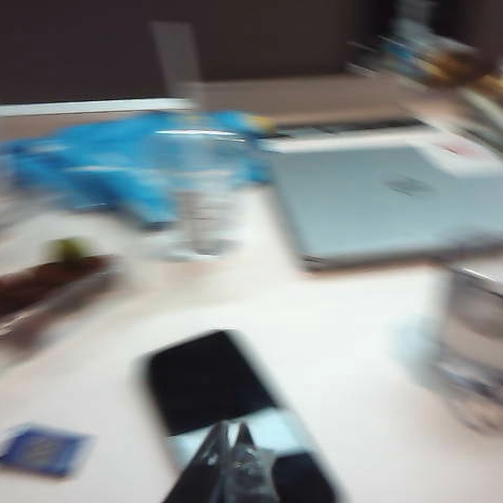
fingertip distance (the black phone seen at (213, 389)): 26.4cm
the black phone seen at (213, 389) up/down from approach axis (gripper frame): 17.8cm down
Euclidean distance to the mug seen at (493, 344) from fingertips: 27.9cm
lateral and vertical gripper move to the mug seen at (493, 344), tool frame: 15.2cm right; 13.5cm down
